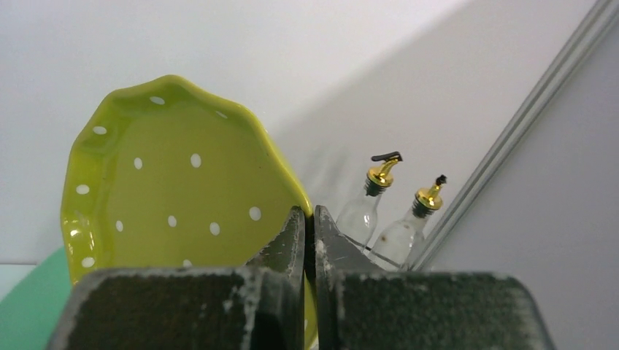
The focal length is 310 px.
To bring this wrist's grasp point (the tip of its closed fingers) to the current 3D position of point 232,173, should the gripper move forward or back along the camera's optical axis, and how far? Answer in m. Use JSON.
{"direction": "forward", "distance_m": 0.022}

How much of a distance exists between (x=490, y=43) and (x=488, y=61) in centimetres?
3.1

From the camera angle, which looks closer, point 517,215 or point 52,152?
point 52,152

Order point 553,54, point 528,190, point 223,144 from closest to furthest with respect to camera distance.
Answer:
point 223,144, point 553,54, point 528,190

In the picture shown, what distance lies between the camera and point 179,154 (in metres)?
0.19

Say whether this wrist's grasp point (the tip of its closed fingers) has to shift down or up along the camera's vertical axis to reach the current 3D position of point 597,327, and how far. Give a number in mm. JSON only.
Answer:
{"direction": "down", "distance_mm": 214}

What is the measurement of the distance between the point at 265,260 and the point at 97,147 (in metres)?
0.17

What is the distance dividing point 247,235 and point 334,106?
15.20 inches

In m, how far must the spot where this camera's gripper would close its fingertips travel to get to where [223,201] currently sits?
0.06

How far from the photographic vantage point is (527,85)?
1.891 feet

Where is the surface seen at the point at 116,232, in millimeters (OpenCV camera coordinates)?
(-134, 39, 213)

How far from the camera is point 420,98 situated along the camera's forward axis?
547 millimetres

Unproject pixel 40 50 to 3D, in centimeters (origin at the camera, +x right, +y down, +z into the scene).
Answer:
(-33.7, -15.6, 38.6)

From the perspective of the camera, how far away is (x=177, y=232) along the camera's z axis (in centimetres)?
20.1

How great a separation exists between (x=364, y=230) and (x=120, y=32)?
41.5 cm

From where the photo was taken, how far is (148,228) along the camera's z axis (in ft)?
0.68

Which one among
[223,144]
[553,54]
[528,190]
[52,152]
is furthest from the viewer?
[528,190]

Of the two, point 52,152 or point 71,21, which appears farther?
point 52,152

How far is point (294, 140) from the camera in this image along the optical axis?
0.55 metres

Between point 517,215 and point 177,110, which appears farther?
point 517,215

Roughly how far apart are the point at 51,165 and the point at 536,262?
0.83 metres

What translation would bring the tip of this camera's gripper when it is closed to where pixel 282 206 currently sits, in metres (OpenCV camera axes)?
(-0.014, -0.002, 0.008)

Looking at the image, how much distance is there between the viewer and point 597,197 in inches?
19.52

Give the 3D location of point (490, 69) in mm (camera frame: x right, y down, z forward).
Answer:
(308, -185, 539)

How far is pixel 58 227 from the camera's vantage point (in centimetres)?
55.0

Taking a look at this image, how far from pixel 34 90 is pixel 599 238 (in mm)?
848

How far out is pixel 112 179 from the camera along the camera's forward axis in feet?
0.68
